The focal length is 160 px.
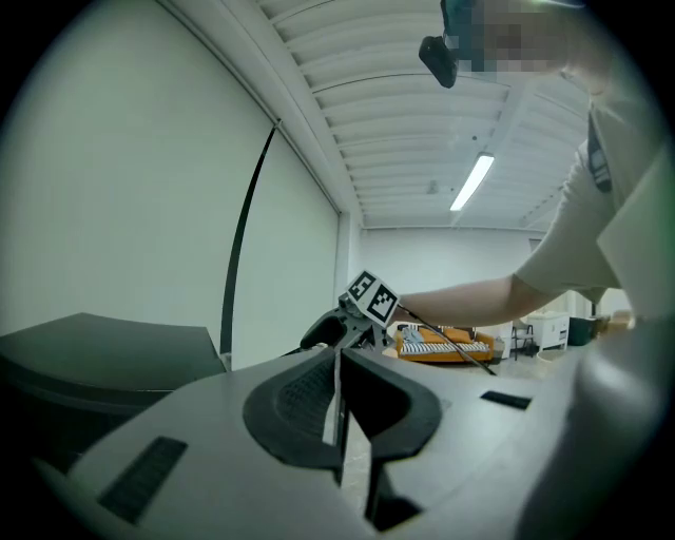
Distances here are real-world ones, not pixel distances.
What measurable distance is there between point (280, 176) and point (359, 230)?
2.329 metres

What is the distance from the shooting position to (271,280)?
1.180 metres

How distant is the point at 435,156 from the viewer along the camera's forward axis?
1.608 meters

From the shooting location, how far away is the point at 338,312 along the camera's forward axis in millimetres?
327

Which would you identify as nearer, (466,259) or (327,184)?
(327,184)

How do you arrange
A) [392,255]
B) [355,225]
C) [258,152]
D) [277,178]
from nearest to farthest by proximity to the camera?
[258,152], [277,178], [355,225], [392,255]

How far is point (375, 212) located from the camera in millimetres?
3278

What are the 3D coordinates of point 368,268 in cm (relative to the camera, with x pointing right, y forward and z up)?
(70.3, 346.6, 4.2)

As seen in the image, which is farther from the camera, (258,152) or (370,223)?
(370,223)

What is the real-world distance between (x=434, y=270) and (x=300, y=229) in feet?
9.603

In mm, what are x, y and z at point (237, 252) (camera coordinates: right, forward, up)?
(-612, 892, 110)

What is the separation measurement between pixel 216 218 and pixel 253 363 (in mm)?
969

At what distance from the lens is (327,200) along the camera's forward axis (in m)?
2.254

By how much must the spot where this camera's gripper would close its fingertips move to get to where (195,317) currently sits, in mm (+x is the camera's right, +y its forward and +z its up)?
(-730, 530, -191)

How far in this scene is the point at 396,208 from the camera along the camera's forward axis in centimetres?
302.1

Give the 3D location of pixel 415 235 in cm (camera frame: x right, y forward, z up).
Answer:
(176.6, 333.9, 78.3)

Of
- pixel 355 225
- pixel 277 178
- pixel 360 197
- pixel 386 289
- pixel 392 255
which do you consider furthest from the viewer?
pixel 392 255

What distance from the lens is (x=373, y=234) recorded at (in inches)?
141.05

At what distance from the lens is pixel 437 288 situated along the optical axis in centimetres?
302.7

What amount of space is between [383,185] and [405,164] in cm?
55.1

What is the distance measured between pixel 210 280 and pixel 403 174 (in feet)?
8.538

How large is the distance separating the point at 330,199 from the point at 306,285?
1.407 meters

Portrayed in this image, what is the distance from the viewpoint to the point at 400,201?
2.774 meters

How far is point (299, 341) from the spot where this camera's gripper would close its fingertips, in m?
1.620

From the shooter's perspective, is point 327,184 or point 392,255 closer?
point 327,184

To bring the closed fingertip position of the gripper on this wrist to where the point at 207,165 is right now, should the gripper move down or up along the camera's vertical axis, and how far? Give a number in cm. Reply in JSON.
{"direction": "up", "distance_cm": 63.4}

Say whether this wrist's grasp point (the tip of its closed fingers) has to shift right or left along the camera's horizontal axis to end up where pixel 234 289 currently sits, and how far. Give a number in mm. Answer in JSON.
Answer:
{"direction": "left", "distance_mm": 622}
